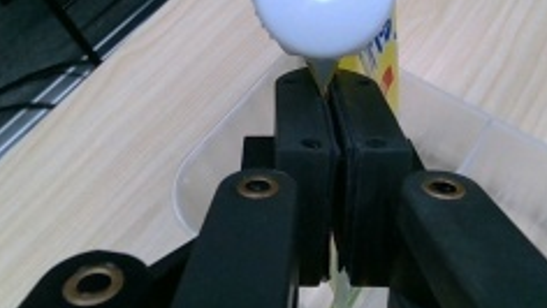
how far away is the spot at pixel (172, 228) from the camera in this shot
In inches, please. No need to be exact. 12 in
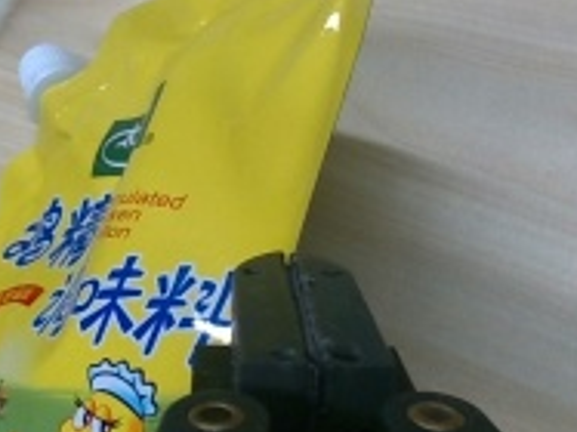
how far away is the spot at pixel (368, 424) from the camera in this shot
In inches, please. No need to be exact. 3 in
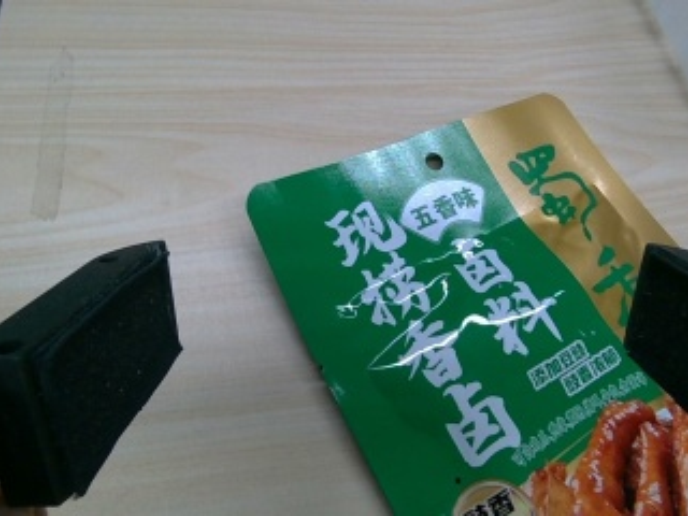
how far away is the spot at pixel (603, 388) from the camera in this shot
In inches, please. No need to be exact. 6 in
